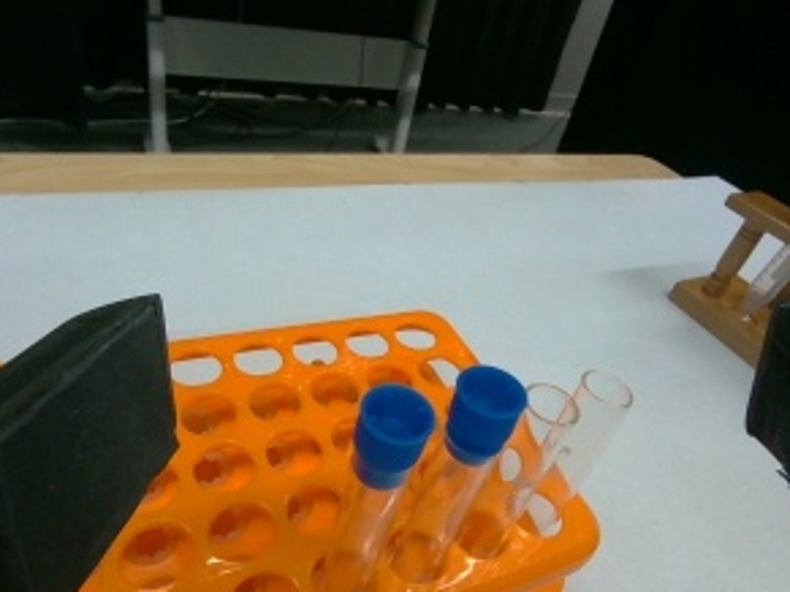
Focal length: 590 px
Estimate the distance from the camera to the blue cap at pixel [397, 419]. Answer in metres. -> around 0.123 m
Distance from the orange rack at pixel [218, 547] to the wooden stand at pixel [709, 294] (metres)? -> around 0.363 m
How wide do my fingers need to spread to hold the blue cap at pixel [397, 419] (metres)? -> around 0.013 m
What length does the blue cap at pixel [397, 419] have (metres)? -> around 0.022 m
